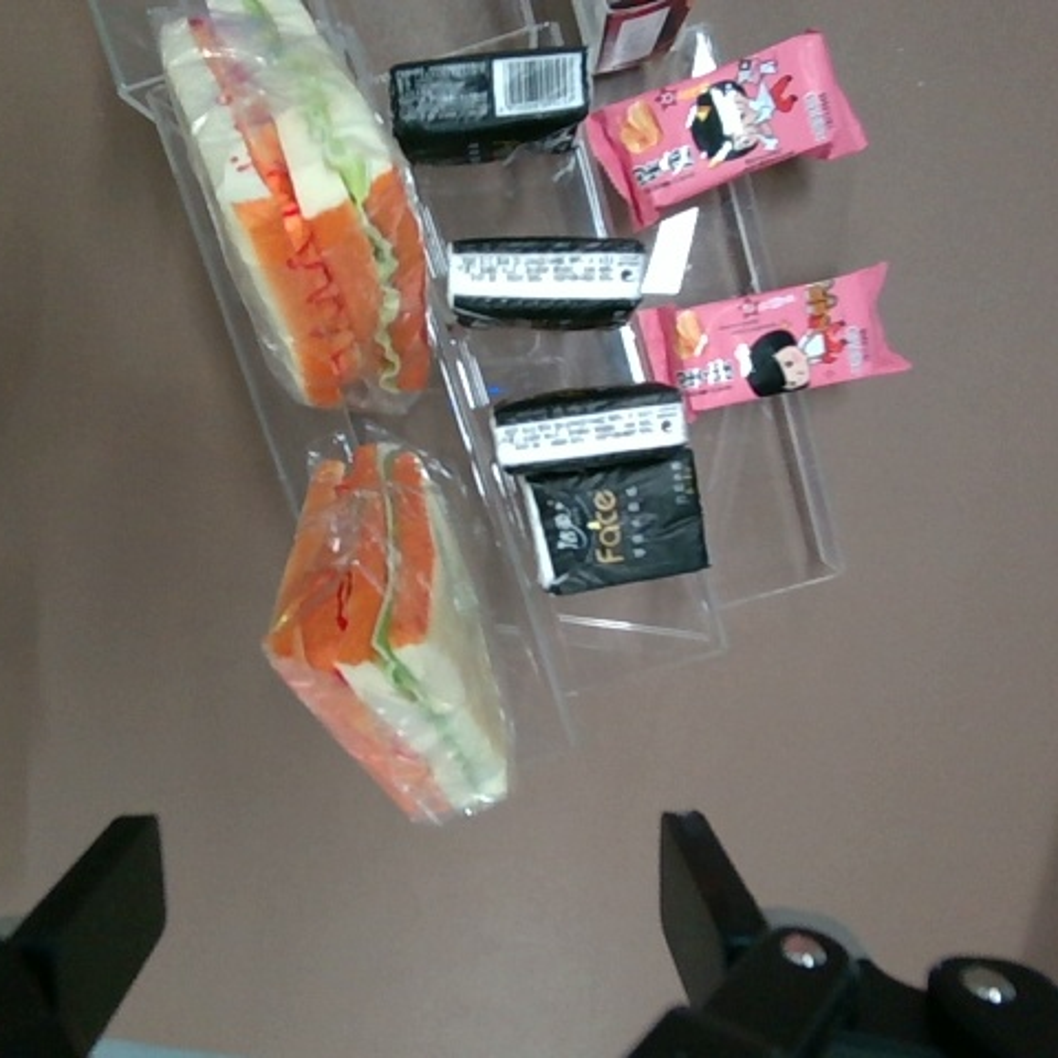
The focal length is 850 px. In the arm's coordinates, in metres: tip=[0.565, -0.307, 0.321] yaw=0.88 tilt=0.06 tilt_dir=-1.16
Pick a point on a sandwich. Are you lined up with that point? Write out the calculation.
Sandwich: pixel (384, 624)
Spot straight below the gripper: (446, 666)
Gap right in the picture ≈ -0.016 m
Gap up in the picture ≈ 0.015 m
Picture right, in the arm's axes = (cos(yaw), sin(yaw)) = (cos(0.88), sin(0.88)) = (0.637, 0.771)
Picture up, in the arm's axes = (-sin(yaw), cos(yaw)) = (-0.771, 0.637)
Move = gap right × picture right + gap up × picture up = -0.016 × (0.637, 0.771) + 0.015 × (-0.771, 0.637) = (-0.022, -0.003) m
Goal = tip + move = (0.565, -0.307) + (-0.022, -0.003) = (0.543, -0.310) m
Distance to move = √((-0.022)² + (-0.003)²) = 0.022 m
Lined up (within 0.02 m)? 0.022 ≥ 0.02, so no
